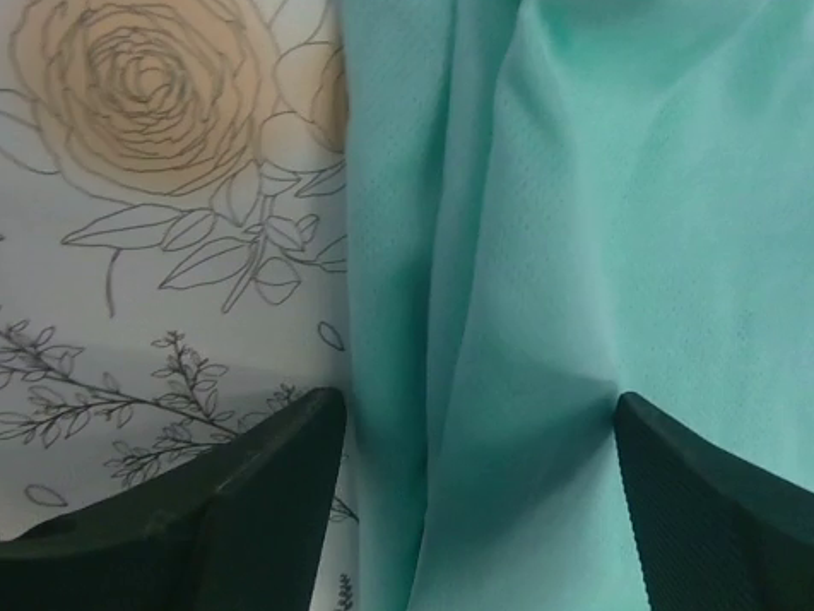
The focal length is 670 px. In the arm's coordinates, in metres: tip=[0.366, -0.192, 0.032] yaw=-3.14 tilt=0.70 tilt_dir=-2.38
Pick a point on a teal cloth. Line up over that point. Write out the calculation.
Teal cloth: pixel (703, 158)
Going straight down, the gripper lands at: (473, 403)
Gap right in the image ~ 0.049 m
Gap up in the image ~ 0.051 m
Image right, in the arm's axes = (cos(yaw), sin(yaw)) = (cos(-3.14), sin(-3.14)) = (-1.000, -0.002)
Image up, in the arm's axes = (-sin(yaw), cos(yaw)) = (0.002, -1.000)
Move = gap right * image right + gap up * image up = 0.049 * (-1.000, -0.002) + 0.051 * (0.002, -1.000) = (-0.049, -0.051) m
Target = tip + move = (0.366, -0.192) + (-0.049, -0.051) = (0.317, -0.243) m
Length of the move = sqrt((-0.049)**2 + (-0.051)**2) = 0.071 m
Lined up to begin with (within 0.02 m)? 0.071 >= 0.02, so no
